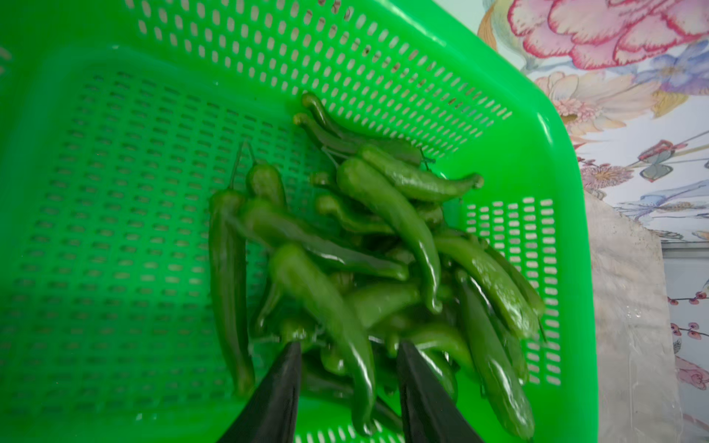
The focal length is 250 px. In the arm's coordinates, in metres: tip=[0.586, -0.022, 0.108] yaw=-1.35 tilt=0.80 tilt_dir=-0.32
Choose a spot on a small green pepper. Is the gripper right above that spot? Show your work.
Small green pepper: pixel (417, 183)
Spot straight below the gripper: (324, 338)
Offset right in the picture ≈ 0.061 m
Offset up in the picture ≈ 0.081 m
Picture right, in the arm's axes = (cos(yaw), sin(yaw)) = (cos(-1.35), sin(-1.35)) = (0.219, -0.976)
Picture up, in the arm's axes = (-sin(yaw), cos(yaw)) = (0.976, 0.219)
Move = offset right * picture right + offset up * picture up = 0.061 * (0.219, -0.976) + 0.081 * (0.976, 0.219) = (0.092, -0.042) m
New position = tip + move = (0.586, -0.022) + (0.092, -0.042) = (0.678, -0.064) m
Distance to move = sqrt(0.092^2 + (-0.042)^2) = 0.101 m
Lined up (within 0.02 m)? 0.101 >= 0.02, so no
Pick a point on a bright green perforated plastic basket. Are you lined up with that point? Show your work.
Bright green perforated plastic basket: pixel (139, 86)
Spot straight below the gripper: (324, 338)
Offset right in the picture ≈ -0.097 m
Offset up in the picture ≈ 0.129 m
Picture right, in the arm's axes = (cos(yaw), sin(yaw)) = (cos(-1.35), sin(-1.35)) = (0.219, -0.976)
Picture up, in the arm's axes = (-sin(yaw), cos(yaw)) = (0.976, 0.219)
Move = offset right * picture right + offset up * picture up = -0.097 * (0.219, -0.976) + 0.129 * (0.976, 0.219) = (0.105, 0.123) m
New position = tip + move = (0.586, -0.022) + (0.105, 0.123) = (0.691, 0.101) m
Distance to move = sqrt(0.105^2 + 0.123^2) = 0.162 m
Lined up (within 0.02 m)? 0.162 >= 0.02, so no
